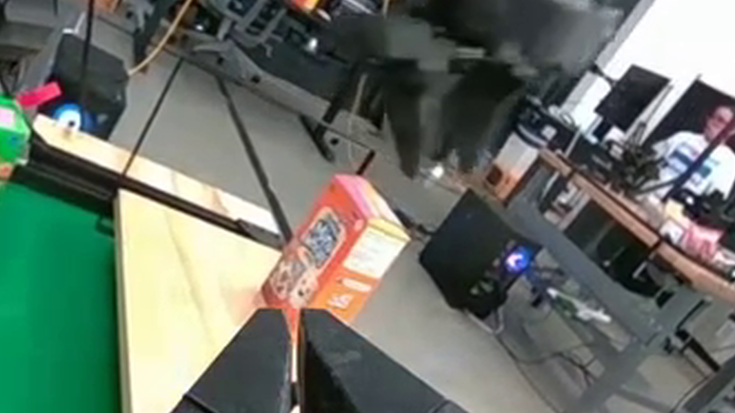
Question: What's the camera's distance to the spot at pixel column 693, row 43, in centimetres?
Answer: Its depth is about 445.4 centimetres.

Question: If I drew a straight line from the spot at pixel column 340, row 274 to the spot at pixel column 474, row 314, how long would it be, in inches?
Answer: approx 122.4 inches

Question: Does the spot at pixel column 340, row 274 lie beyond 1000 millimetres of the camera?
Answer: no

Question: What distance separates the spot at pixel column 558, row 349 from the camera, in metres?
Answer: Maybe 3.552 metres.

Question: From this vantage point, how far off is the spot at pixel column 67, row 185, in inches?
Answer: About 25.2 inches.

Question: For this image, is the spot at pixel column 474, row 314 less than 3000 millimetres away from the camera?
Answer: no

